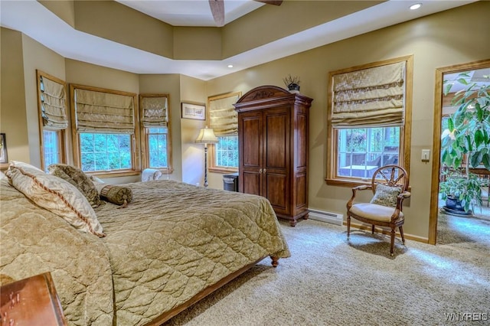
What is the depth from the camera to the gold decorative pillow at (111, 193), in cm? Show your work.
Edge pixels: (98, 192), (133, 197)
Real size across the view ≈ 32.3 cm
Size in the image = √((133 - 98)² + (197 - 192)²) = 35 px
Focal length ≈ 240 px
Distance = focal length × real size / size in the image = 240 × 32.3 / 35 = 221.5 cm
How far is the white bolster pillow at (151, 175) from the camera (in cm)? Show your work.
Edge pixels: (141, 175), (161, 174)
Real size across the view ≈ 38.8 cm
Size in the image = √((161 - 141)² + (175 - 174)²) = 20 px
Distance = focal length × real size / size in the image = 240 × 38.8 / 20 = 465.6 cm
